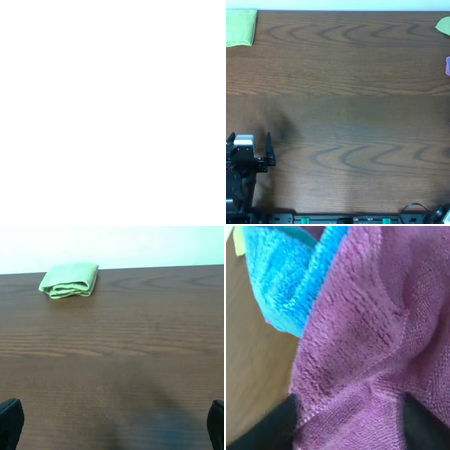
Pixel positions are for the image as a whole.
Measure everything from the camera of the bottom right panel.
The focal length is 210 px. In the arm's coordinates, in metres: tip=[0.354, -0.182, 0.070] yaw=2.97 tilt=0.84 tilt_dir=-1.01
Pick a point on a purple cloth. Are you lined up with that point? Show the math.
Purple cloth: pixel (434, 313)
Going straight down, the gripper lands at: (390, 397)
Offset right in the image ≈ 0.030 m
Offset up in the image ≈ 0.048 m
Image right, in the arm's axes = (cos(yaw), sin(yaw)) = (cos(2.97), sin(2.97)) = (-0.985, 0.171)
Image up, in the arm's axes = (-sin(yaw), cos(yaw)) = (-0.171, -0.985)
Move = offset right × image right + offset up × image up = 0.030 × (-0.985, 0.171) + 0.048 × (-0.171, -0.985) = (-0.038, -0.042) m
New position = tip + move = (0.354, -0.182) + (-0.038, -0.042) = (0.316, -0.224) m
Length of the move = √((-0.038)² + (-0.042)²) = 0.057 m
Lined up (within 0.02 m)? 0.057 ≥ 0.02, so no
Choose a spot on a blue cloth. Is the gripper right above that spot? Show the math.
Blue cloth: pixel (286, 270)
Going straight down, the gripper lands at: (390, 397)
Offset right in the image ≈ -0.048 m
Offset up in the image ≈ 0.080 m
Image right, in the arm's axes = (cos(yaw), sin(yaw)) = (cos(2.97), sin(2.97)) = (-0.985, 0.171)
Image up, in the arm's axes = (-sin(yaw), cos(yaw)) = (-0.171, -0.985)
Move = offset right × image right + offset up × image up = -0.048 × (-0.985, 0.171) + 0.080 × (-0.171, -0.985) = (0.034, -0.087) m
New position = tip + move = (0.354, -0.182) + (0.034, -0.087) = (0.388, -0.269) m
Length of the move = √(0.034² + (-0.087)²) = 0.093 m
Lined up (within 0.02 m)? 0.093 ≥ 0.02, so no
